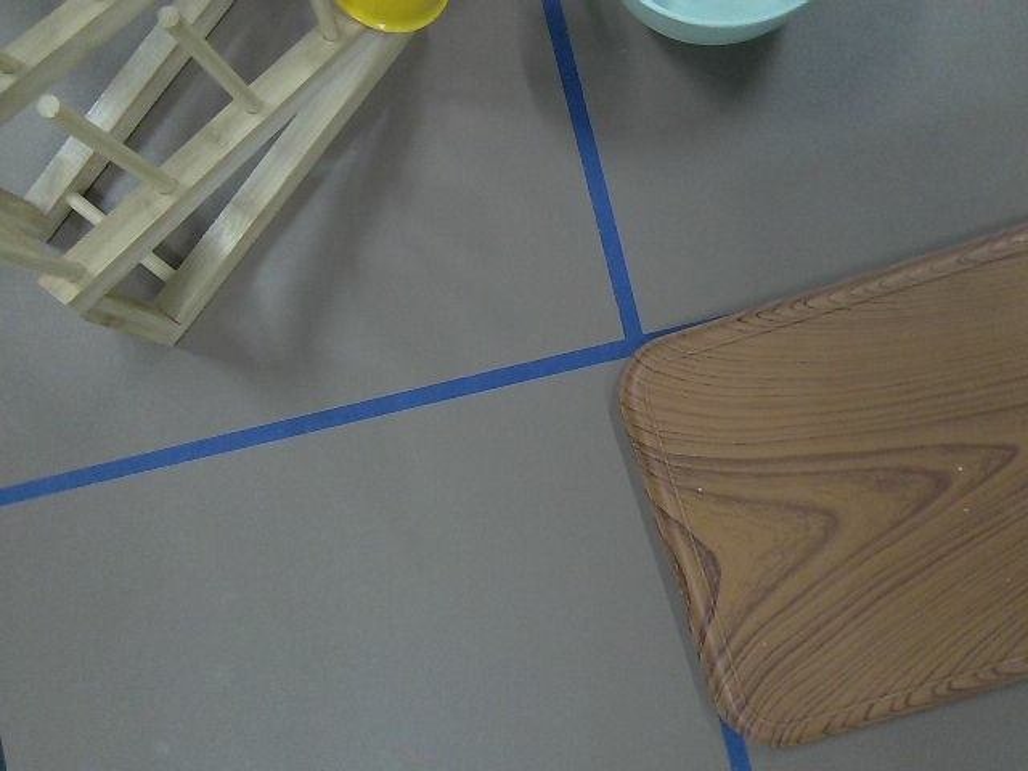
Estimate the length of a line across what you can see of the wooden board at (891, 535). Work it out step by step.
Actual span ≈ 21.4 cm
Edge pixels: (816, 292), (942, 700)
Apparent span = √((942 − 816)² + (700 − 292)²) = 427 px
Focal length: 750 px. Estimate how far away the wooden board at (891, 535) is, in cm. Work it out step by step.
Distance = focal length × actual span ÷ apparent span = 750 × 21.4 ÷ 427 = 37.6 cm
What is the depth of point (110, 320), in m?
0.364
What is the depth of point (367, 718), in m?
0.405
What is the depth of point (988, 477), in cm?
37.6
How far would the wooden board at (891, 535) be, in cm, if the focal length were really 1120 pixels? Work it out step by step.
Distance = focal length × actual span ÷ apparent span = 1120 × 21.4 ÷ 427 = 56.1 cm
